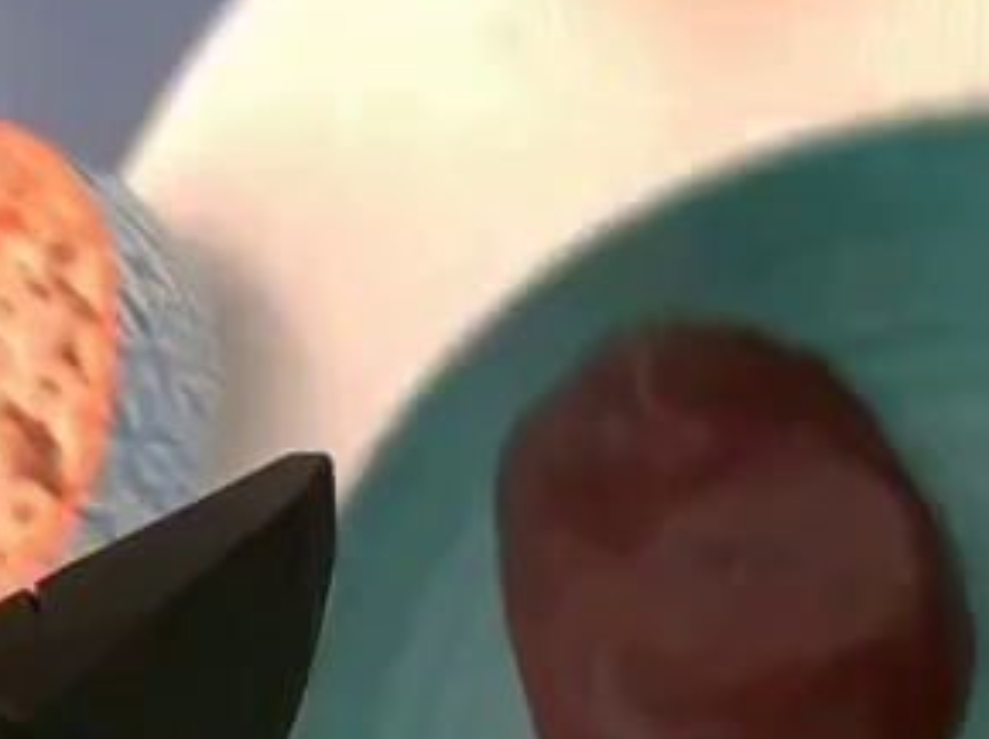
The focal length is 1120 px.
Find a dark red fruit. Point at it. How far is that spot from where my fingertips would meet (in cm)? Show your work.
Where the fingertips would meet: pixel (701, 498), depth ≈ 10.9 cm
Dark red fruit: pixel (737, 617), depth ≈ 12.9 cm
Ahead = object depth - fingertip depth = 12.9 - 10.9 = 2.0 cm
Right of the fingertips ≈ 0.6 cm
Down from the fingertips ≈ 1.7 cm
Distance = √(ahead² + right² + down²) = √(2.0² + 0.6² + 1.7²) = 2.7 cm
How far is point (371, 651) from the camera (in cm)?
20.4
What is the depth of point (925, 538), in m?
0.130
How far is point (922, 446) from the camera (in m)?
0.183
